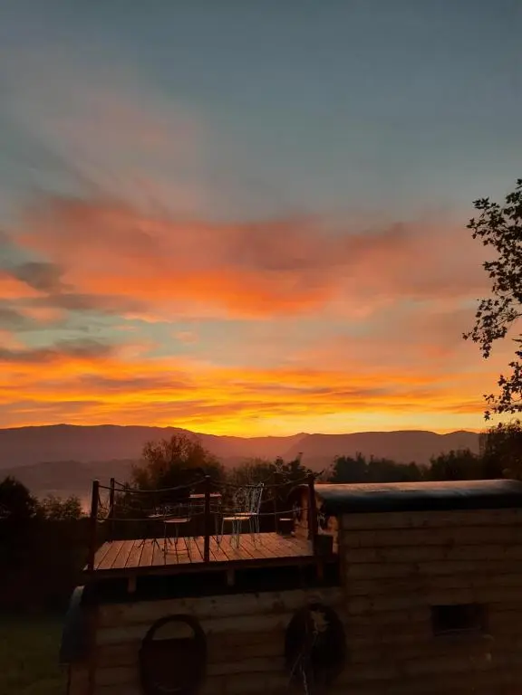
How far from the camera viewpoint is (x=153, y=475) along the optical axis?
31.8m

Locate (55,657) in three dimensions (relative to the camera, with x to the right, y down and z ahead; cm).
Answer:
(-664, 1005, 1691)

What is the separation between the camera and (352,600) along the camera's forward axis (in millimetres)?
10242

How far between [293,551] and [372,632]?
82.7 inches

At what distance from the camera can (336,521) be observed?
10.7 metres

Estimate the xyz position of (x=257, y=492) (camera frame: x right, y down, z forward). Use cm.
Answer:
(-9, 396, 1421)

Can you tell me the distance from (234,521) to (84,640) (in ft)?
13.9

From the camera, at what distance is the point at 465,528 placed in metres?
10.9

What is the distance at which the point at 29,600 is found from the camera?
2397cm

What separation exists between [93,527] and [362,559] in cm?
524

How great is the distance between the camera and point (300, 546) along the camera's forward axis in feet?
37.5

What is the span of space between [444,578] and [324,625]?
8.72ft

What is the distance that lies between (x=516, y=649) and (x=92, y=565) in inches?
337

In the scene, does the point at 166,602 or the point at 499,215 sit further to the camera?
the point at 499,215

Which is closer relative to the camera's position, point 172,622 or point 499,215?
point 172,622

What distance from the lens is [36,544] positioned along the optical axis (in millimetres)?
24906

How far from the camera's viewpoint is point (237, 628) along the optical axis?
980cm

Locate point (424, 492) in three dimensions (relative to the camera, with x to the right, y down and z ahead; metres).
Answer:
(3.47, 3.09, 11.09)

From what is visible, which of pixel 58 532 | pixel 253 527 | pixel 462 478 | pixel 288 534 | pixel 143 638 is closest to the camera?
pixel 143 638

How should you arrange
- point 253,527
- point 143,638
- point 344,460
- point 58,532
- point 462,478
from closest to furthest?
point 143,638 → point 253,527 → point 58,532 → point 462,478 → point 344,460

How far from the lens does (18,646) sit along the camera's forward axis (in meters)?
18.0

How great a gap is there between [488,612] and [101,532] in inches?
786

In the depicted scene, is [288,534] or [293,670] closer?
[293,670]
